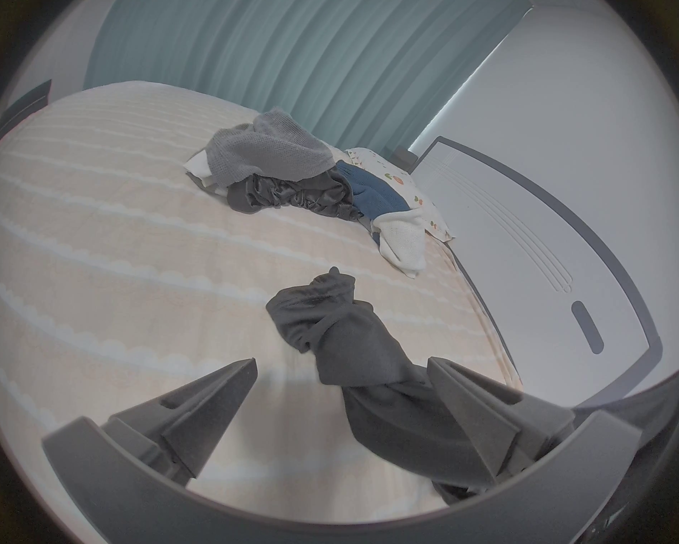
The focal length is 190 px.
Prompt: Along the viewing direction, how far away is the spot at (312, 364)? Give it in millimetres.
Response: 167

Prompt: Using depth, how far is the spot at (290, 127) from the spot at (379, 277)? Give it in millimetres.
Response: 307

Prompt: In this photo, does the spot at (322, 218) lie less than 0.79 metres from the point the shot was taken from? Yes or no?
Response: Yes

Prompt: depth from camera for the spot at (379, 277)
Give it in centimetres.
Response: 32.9

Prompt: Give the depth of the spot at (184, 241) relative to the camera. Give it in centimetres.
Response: 16.9

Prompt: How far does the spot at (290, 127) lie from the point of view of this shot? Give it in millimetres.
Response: 262

